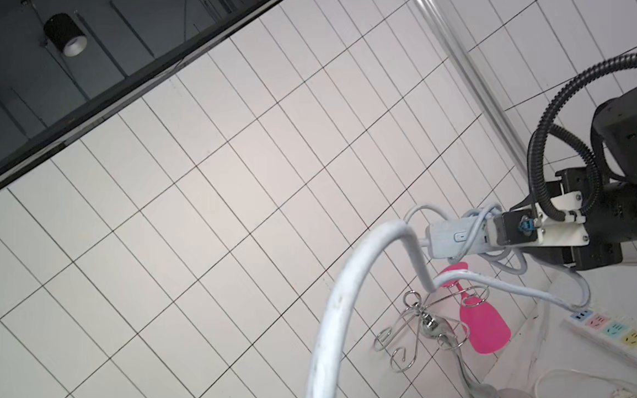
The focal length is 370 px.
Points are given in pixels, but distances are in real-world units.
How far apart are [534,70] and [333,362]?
93.2 centimetres

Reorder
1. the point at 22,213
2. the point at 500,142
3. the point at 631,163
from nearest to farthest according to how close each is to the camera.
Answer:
the point at 631,163, the point at 22,213, the point at 500,142

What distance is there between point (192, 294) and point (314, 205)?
29.4cm

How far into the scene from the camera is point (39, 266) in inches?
22.97

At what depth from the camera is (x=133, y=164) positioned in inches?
26.17

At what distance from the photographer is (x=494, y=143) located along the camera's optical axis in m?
0.980

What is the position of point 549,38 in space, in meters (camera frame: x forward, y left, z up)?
(0.790, -0.456, 0.292)

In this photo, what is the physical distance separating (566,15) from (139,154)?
0.820 m

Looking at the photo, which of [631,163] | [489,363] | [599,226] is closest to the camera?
[631,163]

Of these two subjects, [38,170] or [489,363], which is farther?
[489,363]

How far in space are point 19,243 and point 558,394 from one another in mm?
992

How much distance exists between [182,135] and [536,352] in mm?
863

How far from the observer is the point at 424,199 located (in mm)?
886

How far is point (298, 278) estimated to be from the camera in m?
0.748

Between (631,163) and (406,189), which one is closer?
(631,163)

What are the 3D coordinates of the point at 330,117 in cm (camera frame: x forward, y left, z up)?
(82.8, -2.6, 15.9)

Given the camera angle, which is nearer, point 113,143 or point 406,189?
point 113,143

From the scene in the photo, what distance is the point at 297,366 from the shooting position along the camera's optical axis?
2.361ft

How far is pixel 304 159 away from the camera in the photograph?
793 mm

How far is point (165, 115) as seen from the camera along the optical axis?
0.700 metres

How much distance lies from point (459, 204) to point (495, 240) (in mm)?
561

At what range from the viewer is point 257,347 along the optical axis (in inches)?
27.33

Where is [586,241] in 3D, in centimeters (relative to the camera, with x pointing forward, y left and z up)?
(38.5, -27.3, -4.3)
